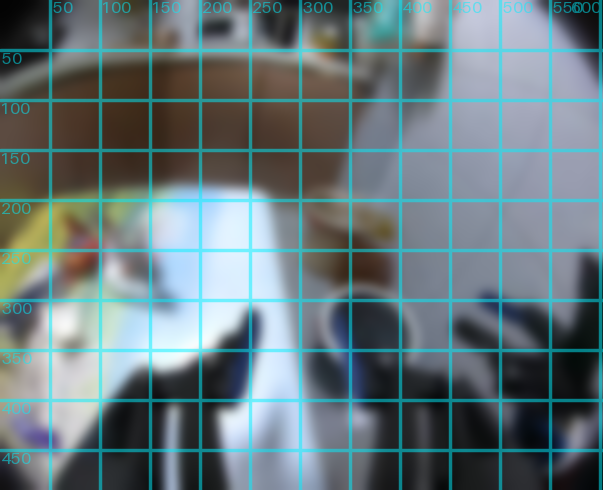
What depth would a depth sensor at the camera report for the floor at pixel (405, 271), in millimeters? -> 689 mm
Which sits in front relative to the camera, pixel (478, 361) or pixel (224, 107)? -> Pixel (478, 361)
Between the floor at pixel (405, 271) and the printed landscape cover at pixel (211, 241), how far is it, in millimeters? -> 606 mm
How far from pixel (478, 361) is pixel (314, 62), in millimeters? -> 1125 mm
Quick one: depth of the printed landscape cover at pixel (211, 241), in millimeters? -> 308 mm
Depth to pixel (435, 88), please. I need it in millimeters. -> 523 mm
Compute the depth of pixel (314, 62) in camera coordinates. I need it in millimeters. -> 711 mm
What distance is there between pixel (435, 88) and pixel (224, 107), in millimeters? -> 863 mm
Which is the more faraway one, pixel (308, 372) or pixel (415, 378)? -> Pixel (308, 372)
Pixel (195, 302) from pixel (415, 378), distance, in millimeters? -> 230 mm
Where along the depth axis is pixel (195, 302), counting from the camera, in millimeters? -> 236 mm
